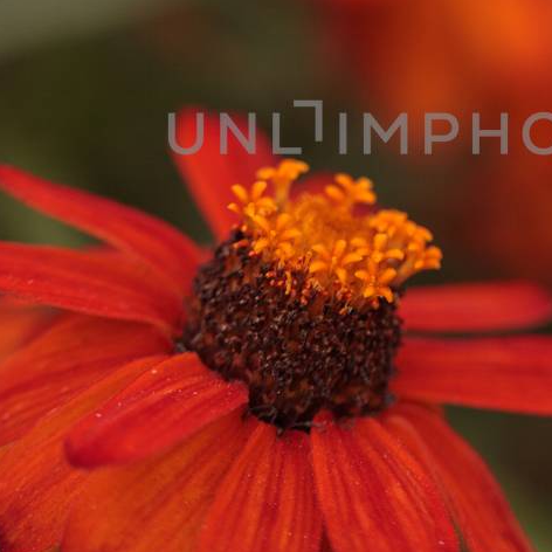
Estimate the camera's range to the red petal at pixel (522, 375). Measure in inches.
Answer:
I'd say 6.5 inches.
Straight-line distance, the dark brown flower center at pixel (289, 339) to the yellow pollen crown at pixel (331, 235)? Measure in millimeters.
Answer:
Close to 9 millimeters.
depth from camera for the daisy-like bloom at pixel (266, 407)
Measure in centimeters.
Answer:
The daisy-like bloom at pixel (266, 407) sits about 15.6 centimeters away.
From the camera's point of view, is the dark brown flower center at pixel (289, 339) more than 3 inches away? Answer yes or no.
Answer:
Yes.
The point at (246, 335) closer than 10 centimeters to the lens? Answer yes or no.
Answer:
No.
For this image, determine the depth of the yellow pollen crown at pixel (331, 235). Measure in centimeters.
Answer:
Approximately 16.3 centimeters.
